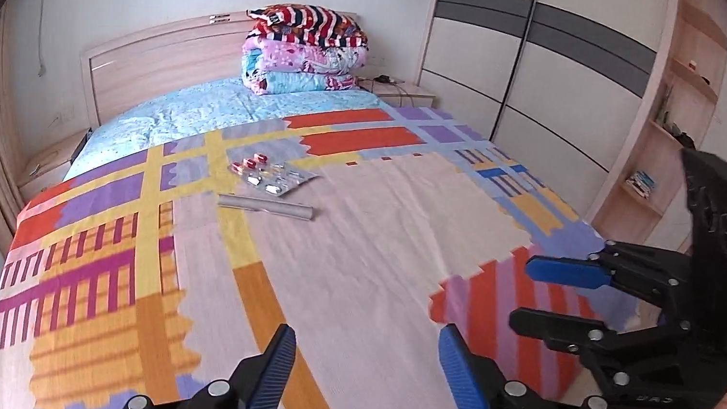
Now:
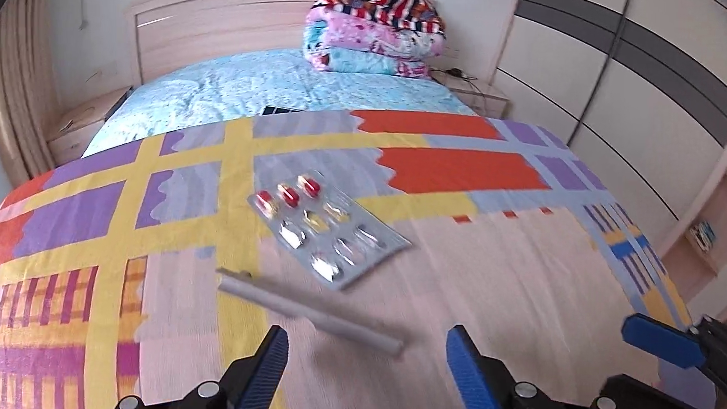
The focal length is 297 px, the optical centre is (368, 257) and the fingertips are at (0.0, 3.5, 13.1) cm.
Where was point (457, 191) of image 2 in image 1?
[350, 151]
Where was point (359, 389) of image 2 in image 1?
[292, 233]
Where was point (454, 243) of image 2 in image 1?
[346, 174]
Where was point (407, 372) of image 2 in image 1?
[318, 226]
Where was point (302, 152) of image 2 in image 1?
[254, 143]
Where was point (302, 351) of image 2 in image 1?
[263, 222]
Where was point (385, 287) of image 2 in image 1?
[304, 194]
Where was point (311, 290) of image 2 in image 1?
[265, 199]
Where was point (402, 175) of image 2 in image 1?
[315, 147]
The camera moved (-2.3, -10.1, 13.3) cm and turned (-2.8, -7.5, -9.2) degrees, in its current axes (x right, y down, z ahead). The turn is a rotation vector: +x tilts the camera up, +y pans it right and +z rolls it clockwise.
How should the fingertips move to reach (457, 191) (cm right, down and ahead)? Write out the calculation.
In image 1: (350, 151)
Lens distortion: too large to triangulate
Depth ≈ 22.4 cm
Right of the camera ≈ 7.1 cm
Down from the camera ≈ -5.2 cm
Offset = (right, down, depth) - fingertips = (7.1, -5.2, 22.4) - (0.0, 3.5, 13.1) = (7.1, -8.7, 9.3) cm
Between the fingers? no
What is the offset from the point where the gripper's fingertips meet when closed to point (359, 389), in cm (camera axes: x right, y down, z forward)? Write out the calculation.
In image 1: (292, 233)
Lens distortion: small
Without the rotation = (292, 233) rotated by (2.8, 7.5, 9.2) degrees = (338, 211)
Parallax in y = 211 - 389 = -178 px
Pixels from centre = 211 - 257 = -46 px
Depth = (focal length × move down - pixels from centre × move ahead) / parallax = (297 × (-10.1) - (-46) × 13.3) / (-178) = (-2999.7 - (-611.8)) / (-178) = -2387.9 / (-178) = 13.4 cm
Right of the camera ≈ -0.4 cm
Down from the camera ≈ 6.4 cm
Offset = (right, down, depth) - fingertips = (-0.4, 6.4, 13.4) - (0.0, 3.5, 13.1) = (-0.4, 2.9, 0.3) cm
Between the fingers? no
